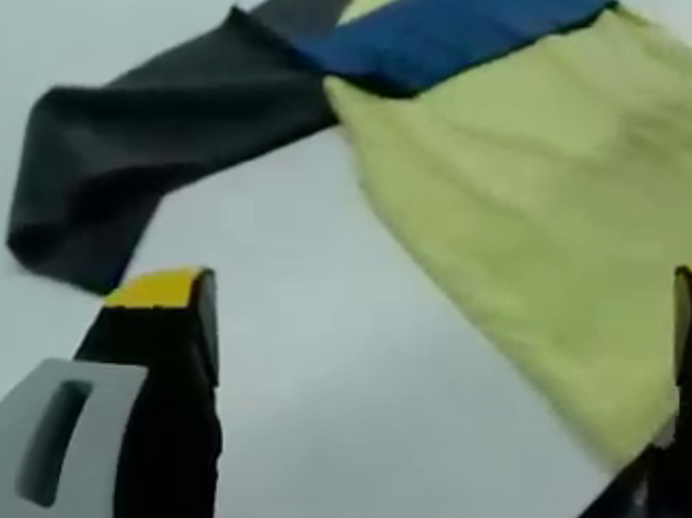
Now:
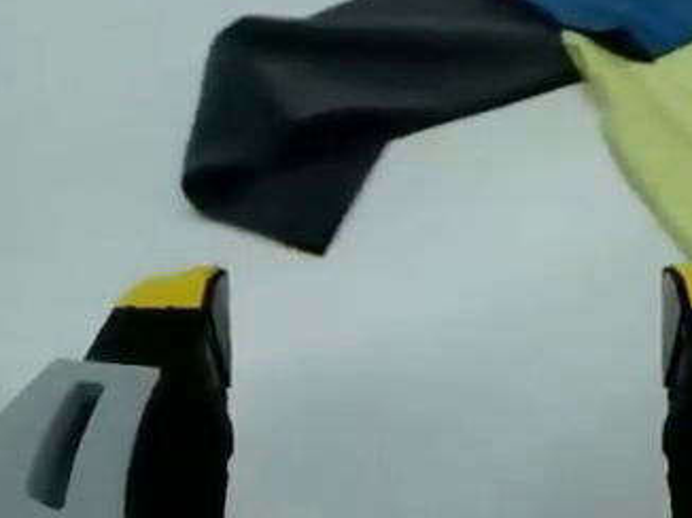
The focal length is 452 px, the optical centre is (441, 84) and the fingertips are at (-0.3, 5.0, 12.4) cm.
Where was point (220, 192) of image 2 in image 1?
[35, 249]
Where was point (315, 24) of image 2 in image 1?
[110, 90]
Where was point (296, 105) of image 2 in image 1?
[89, 167]
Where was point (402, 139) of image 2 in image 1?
[176, 191]
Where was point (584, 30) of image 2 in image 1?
[344, 74]
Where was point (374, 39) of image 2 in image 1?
[155, 100]
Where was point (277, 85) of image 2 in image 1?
[76, 150]
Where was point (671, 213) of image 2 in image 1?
[422, 244]
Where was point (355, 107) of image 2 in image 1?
[133, 166]
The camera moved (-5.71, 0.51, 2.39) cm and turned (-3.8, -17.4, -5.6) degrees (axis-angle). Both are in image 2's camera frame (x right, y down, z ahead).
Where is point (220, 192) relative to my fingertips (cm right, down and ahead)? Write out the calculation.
Same point in image 1: (35, 249)
Lens distortion: too large to triangulate
Depth by eye ≈ 17.8 cm
Right of the camera ≈ -9.7 cm
Down from the camera ≈ 4.8 cm
From the fingertips = (right, down, depth) − fingertips = (-9.7, 4.8, 17.8) − (-0.3, 5.0, 12.4) = (-9.4, -0.2, 5.4) cm
If I closed now, would that point be between the fingertips? no
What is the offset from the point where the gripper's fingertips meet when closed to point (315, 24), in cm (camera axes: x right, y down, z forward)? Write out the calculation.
Same point in image 1: (110, 90)
Lens distortion: too large to triangulate
Depth by eye ≈ 26.0 cm
Right of the camera ≈ -7.5 cm
Down from the camera ≈ -3.5 cm
From the fingertips = (right, down, depth) − fingertips = (-7.5, -3.5, 26.0) − (-0.3, 5.0, 12.4) = (-7.2, -8.5, 13.6) cm
If I closed now, would that point be between the fingertips? no
